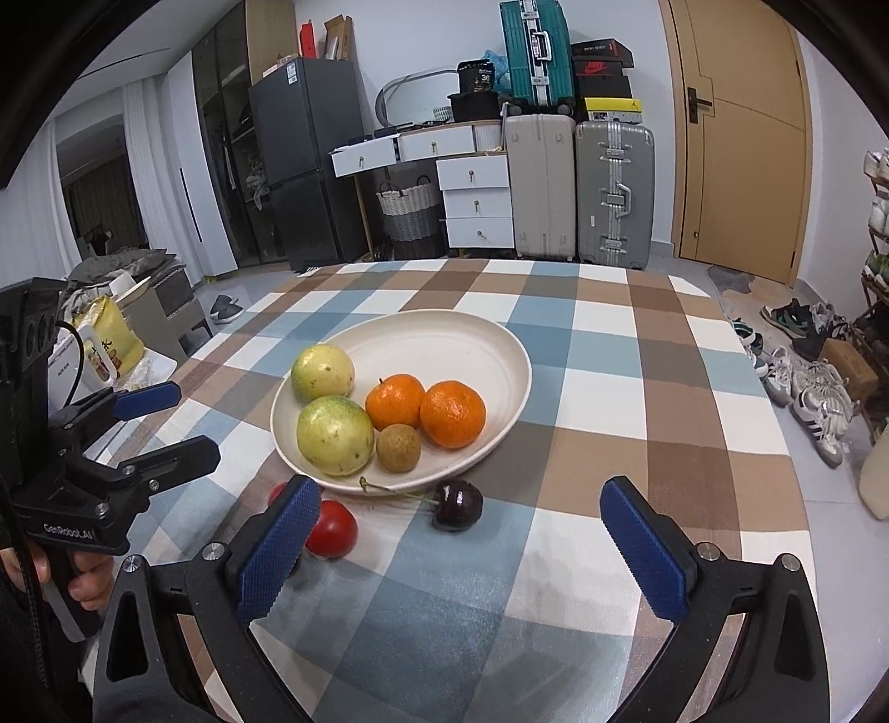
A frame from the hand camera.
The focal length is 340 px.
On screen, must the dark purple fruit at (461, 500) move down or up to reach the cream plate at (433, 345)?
up
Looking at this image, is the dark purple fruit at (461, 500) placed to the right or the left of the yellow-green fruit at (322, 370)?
right
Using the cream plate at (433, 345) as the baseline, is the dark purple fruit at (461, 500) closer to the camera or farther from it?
closer
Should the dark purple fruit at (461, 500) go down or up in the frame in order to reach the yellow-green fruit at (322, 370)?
up
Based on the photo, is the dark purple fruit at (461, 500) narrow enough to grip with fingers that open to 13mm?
No
